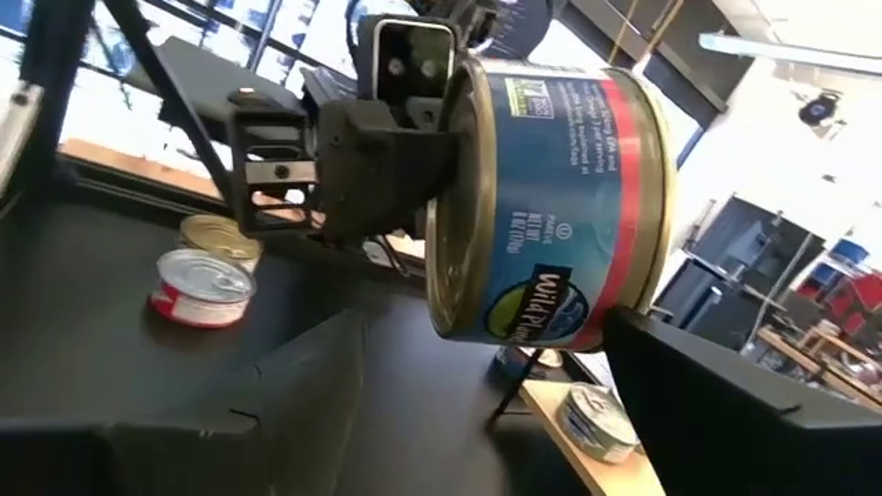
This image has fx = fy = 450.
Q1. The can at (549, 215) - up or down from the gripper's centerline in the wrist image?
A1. up

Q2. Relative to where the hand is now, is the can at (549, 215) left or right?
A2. right

